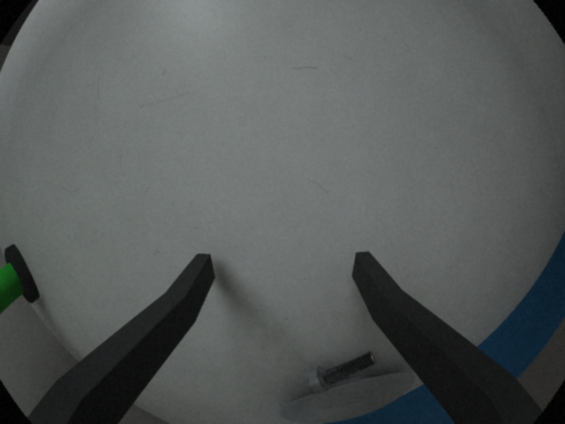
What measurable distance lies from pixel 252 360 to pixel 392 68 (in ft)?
0.65

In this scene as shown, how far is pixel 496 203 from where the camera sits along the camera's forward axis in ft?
0.29

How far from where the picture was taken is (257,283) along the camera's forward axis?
10.0cm

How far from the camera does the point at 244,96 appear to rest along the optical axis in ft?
0.24

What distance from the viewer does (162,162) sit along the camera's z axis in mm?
80

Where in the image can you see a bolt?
(339, 372)

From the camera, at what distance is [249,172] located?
83 mm

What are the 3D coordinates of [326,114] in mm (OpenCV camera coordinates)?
(18, -40, 76)

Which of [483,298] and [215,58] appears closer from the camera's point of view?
[215,58]

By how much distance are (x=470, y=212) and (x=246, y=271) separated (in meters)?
0.14

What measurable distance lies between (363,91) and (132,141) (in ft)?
0.36

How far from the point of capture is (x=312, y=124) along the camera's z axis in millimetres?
77

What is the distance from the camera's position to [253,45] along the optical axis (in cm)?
6.6

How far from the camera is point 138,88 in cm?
6.8

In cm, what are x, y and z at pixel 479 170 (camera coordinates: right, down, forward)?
(12.2, -2.6, 8.2)

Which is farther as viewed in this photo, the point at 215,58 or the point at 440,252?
the point at 440,252

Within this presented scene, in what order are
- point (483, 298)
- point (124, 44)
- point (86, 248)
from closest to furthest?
1. point (124, 44)
2. point (86, 248)
3. point (483, 298)

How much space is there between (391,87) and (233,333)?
0.16 metres
